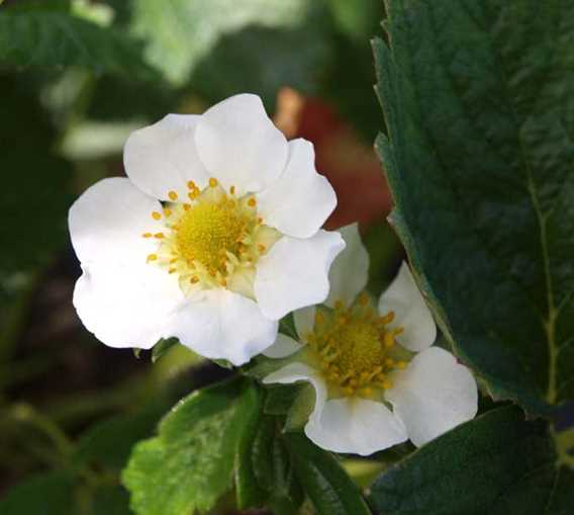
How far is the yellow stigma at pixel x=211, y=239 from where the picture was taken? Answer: ~172 mm
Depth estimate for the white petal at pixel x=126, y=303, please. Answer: ~165 mm
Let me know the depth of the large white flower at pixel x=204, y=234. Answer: ~172 mm
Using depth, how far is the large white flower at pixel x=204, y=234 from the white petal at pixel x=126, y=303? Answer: ~12 mm
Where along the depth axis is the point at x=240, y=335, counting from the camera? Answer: ~160 mm
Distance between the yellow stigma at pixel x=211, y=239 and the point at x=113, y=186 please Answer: ~12 mm
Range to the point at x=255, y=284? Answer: ~166 mm
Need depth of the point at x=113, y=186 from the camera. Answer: ~172 mm
